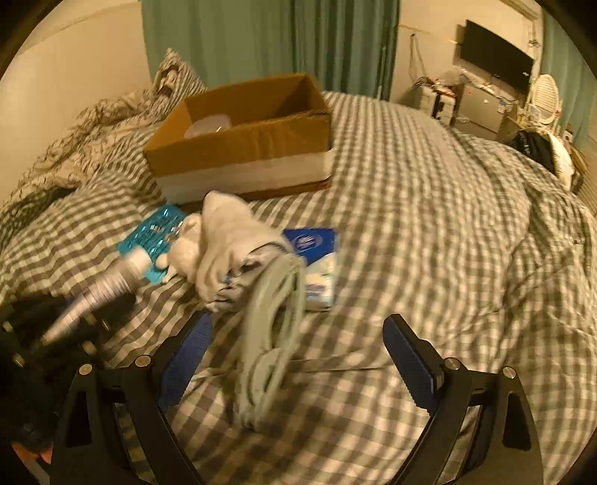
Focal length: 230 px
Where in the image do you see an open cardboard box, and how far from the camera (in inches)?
(243, 149), 8.7 in

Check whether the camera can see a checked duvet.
yes

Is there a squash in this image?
no

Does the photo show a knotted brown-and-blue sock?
no

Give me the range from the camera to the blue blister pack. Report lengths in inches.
It's 9.0 in away.

